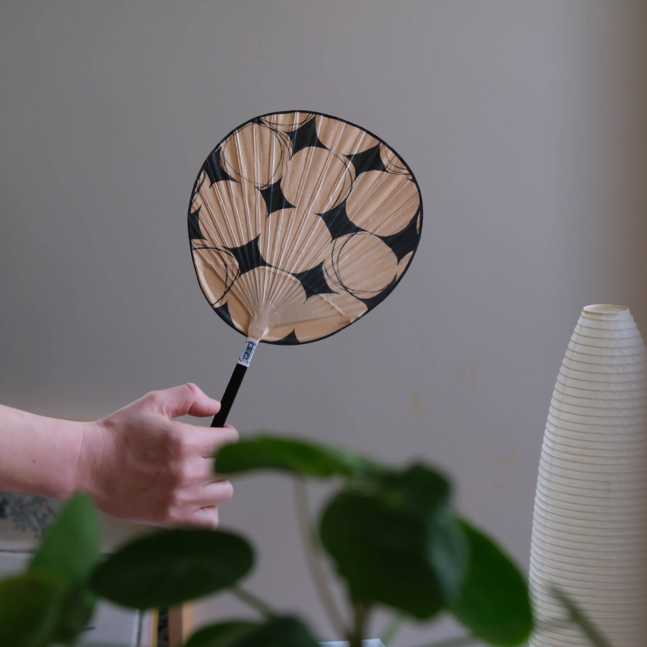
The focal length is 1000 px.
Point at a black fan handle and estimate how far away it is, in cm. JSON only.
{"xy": [235, 383], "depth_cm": 88.8}
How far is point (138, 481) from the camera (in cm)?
86.3
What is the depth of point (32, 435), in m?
0.819
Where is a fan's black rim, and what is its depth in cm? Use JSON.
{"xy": [385, 292], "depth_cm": 90.4}
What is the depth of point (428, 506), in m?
0.426
